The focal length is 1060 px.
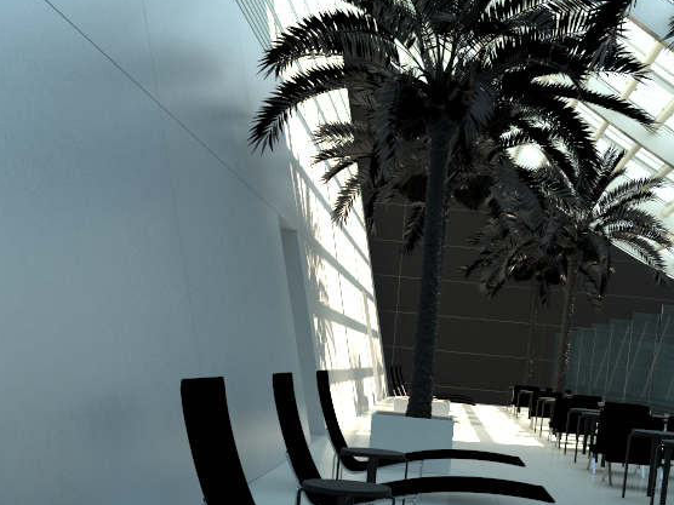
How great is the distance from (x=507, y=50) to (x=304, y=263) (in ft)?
20.3

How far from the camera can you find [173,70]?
1003 cm

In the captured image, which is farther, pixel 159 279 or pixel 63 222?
pixel 159 279

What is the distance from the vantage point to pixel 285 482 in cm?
1044

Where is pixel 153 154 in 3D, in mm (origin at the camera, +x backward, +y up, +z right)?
(-8693, 721, -1409)

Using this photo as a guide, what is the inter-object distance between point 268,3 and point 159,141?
988 cm

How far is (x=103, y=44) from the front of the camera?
309 inches

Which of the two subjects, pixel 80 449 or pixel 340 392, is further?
pixel 340 392

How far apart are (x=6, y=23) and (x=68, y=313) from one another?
4.91 feet

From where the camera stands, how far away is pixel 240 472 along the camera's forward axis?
5.57m

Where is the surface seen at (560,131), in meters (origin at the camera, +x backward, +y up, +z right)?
(-13.05, 1.42, 2.67)

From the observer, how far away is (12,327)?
522 cm

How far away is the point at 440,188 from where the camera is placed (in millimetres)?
13332

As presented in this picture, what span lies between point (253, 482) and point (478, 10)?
573 cm

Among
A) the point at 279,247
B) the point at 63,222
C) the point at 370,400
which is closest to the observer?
the point at 63,222

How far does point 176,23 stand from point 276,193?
17.5 ft

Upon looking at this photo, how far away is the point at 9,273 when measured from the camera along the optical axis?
5323mm

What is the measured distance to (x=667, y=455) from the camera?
11.0 meters

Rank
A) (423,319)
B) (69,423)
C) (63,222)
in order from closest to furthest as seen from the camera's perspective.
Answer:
(69,423) → (63,222) → (423,319)

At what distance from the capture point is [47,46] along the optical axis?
662cm

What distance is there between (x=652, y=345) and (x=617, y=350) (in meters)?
2.85

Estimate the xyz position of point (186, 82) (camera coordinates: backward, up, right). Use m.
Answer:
(-10.48, 1.51, -1.37)

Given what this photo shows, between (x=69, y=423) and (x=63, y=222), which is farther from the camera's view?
(x=63, y=222)
